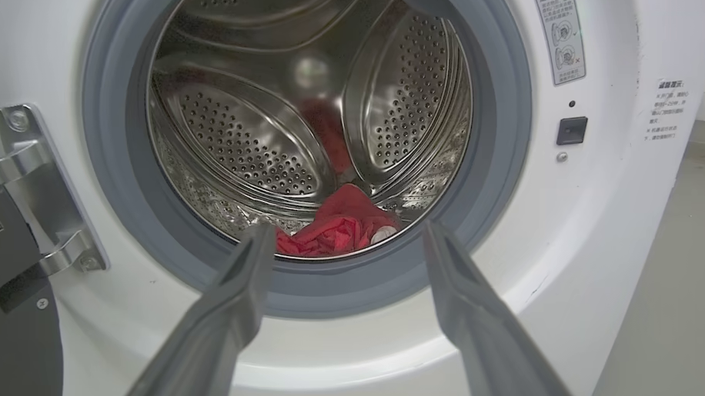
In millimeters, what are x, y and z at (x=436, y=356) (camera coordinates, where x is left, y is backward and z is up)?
(-89, -390, -167)

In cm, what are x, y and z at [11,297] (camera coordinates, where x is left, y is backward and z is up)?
(23.4, -25.2, -6.9)

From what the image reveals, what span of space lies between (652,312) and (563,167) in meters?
0.631

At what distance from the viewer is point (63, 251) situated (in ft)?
0.936

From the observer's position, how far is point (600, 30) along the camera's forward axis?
26.8 cm

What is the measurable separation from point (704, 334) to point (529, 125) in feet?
2.287

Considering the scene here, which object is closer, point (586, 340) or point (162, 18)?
point (162, 18)

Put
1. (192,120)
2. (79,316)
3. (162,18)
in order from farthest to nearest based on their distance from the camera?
(192,120)
(79,316)
(162,18)

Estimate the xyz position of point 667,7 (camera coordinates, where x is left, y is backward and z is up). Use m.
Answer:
(-0.215, -0.248, 0.131)

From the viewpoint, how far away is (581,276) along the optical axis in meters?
0.352

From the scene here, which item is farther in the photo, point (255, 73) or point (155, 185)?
point (255, 73)

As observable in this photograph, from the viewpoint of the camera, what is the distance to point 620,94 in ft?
0.932

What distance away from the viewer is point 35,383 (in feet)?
0.866

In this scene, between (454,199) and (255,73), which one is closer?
(454,199)

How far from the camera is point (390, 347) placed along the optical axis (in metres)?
0.401

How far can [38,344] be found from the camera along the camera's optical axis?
0.873 ft

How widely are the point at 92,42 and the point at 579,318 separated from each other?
1.594ft

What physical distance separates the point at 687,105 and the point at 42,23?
1.527 feet

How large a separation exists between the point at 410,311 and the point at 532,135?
203 mm

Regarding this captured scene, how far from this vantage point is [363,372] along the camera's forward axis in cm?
40.0

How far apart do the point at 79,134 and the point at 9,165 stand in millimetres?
48

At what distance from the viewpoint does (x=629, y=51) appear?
265mm

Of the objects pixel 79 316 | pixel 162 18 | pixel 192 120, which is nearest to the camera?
pixel 162 18
